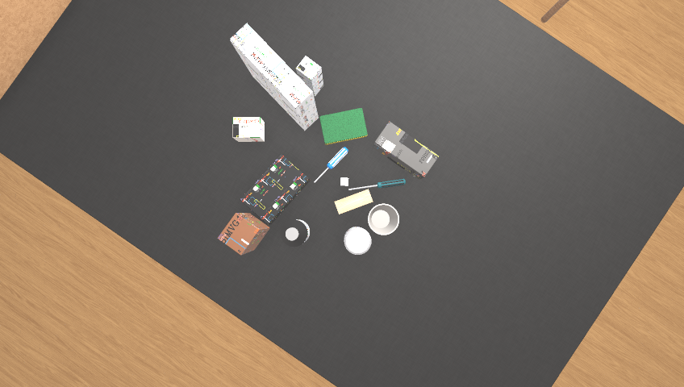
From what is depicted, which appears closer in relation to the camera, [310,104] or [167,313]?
[310,104]

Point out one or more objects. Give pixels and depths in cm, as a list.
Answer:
- cup (383, 219): 142.6 cm
- box (310, 74): 126.7 cm
- screwdriver (385, 184): 141.8 cm
- block (353, 201): 140.0 cm

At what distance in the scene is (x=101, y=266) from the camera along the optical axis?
230.4 cm

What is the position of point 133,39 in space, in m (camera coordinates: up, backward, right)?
(0.412, -1.448, -0.559)

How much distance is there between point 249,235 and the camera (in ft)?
4.047

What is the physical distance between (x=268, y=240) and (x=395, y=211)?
35.0 cm

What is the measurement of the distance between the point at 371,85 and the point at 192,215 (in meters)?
0.589

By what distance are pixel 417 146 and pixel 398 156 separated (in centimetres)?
5.3

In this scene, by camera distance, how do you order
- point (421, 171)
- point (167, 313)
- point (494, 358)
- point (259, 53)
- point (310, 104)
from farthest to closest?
point (167, 313) → point (494, 358) → point (421, 171) → point (310, 104) → point (259, 53)

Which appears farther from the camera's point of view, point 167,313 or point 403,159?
point 167,313

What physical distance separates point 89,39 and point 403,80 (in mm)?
848

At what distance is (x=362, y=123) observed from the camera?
1.415 meters

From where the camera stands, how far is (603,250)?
1.428m

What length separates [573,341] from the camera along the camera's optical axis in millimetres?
1418

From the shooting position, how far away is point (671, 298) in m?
2.304

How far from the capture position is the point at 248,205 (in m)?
1.366

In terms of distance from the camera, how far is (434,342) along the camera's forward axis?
4.649ft

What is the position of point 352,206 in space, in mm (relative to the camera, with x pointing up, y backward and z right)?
(-34, -1399, 28)
